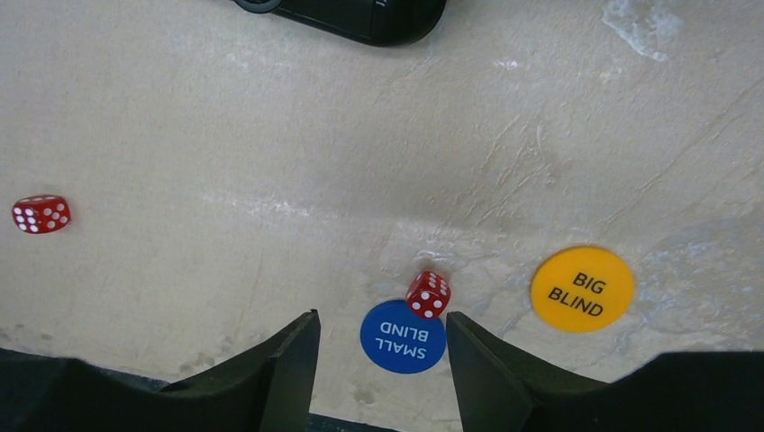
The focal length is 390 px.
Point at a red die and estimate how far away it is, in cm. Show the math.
Position in the image: (40, 211)
Edge pixels: (41, 195), (41, 233)
Apparent size = 233 - 195 = 38 px
Physical size ≈ 2.1 cm
Depth = focal length · physical size / apparent size = 390 · 2.1 / 38 = 21.6 cm
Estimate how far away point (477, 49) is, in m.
0.165
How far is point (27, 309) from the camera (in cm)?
26.0
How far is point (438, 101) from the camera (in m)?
0.175
